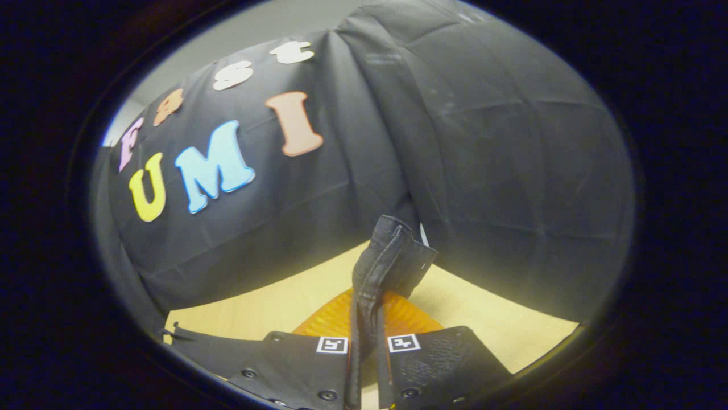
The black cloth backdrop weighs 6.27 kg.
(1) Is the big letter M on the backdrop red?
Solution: No, it's blue.
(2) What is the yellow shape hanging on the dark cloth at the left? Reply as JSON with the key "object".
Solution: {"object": "letter U"}
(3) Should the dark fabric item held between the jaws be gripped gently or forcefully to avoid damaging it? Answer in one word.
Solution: Gently
(4) If you measured from the camera, how much farther would point (294, 130) be than the tabletop at (273, 307)?
Solution: About 0.18 m
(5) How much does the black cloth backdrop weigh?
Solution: The black cloth backdrop weighs 6.27 kg.
